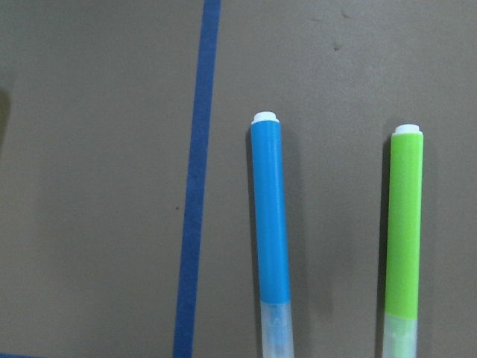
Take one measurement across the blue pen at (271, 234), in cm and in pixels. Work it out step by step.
Actual span ≈ 1.5 cm
Endpoints: (256, 236), (285, 234)
Span in pixels = sqrt((285 - 256)^2 + (236 - 234)^2) = 29 px
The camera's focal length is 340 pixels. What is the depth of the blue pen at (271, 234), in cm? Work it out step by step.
Depth = focal length * actual span / span in pixels = 340 * 1.5 / 29 = 17.6 cm
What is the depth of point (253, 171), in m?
0.181
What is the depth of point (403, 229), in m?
0.172
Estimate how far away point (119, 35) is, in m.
0.201
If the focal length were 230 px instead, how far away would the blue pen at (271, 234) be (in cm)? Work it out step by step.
Depth = focal length * actual span / span in pixels = 230 * 1.5 / 29 = 11.9 cm
